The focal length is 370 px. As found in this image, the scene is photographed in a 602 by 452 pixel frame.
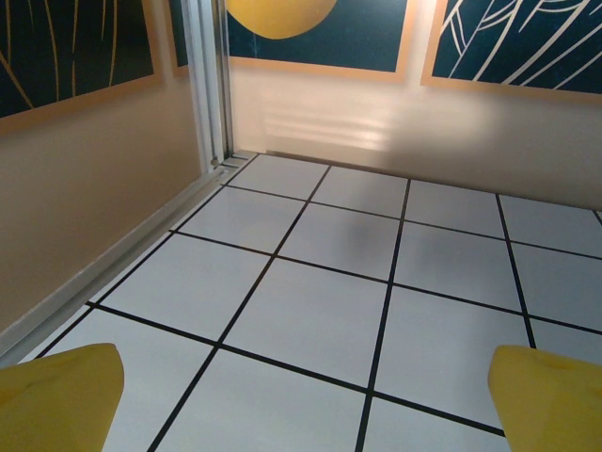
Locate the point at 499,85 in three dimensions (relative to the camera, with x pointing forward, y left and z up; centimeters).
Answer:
(40.7, -22.1, 15.8)

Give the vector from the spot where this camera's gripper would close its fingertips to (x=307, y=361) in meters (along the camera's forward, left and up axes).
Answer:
(0.140, -0.003, -0.049)

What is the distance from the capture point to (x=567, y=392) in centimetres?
6.9

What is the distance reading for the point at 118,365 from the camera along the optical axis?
0.307ft

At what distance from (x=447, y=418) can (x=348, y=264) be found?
14.0 cm

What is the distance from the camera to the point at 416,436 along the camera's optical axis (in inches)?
7.73

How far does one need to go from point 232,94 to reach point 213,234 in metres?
0.25

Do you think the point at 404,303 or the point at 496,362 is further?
the point at 404,303

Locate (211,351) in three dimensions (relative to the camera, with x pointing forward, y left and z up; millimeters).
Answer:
(237, 56, -79)

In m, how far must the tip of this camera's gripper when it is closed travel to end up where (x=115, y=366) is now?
0.05

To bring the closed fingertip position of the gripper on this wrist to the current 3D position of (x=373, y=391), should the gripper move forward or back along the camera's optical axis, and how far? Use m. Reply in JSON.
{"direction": "forward", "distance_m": 0.124}

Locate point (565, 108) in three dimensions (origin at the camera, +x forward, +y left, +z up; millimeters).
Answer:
(398, -288, 129)

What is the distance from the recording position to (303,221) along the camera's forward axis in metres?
0.37

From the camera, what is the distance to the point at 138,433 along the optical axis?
7.59 inches

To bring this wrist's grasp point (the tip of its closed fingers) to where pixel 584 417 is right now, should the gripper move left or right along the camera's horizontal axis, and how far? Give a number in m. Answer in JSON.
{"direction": "right", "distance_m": 0.049}

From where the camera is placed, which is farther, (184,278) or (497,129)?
(497,129)

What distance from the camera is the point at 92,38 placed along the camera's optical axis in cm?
32.7

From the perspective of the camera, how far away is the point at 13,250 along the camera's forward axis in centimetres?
28.4

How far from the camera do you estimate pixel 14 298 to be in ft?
0.94

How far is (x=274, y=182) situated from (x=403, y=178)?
160mm

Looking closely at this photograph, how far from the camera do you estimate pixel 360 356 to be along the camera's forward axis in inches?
9.38

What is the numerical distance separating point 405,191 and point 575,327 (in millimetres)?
213

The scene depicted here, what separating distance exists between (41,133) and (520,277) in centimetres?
40.8

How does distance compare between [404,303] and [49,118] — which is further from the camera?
[49,118]

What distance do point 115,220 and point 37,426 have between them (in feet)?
1.14

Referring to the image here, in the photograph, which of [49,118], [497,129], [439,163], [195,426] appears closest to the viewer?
[195,426]

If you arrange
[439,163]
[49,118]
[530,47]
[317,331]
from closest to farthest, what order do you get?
[317,331] → [49,118] → [530,47] → [439,163]
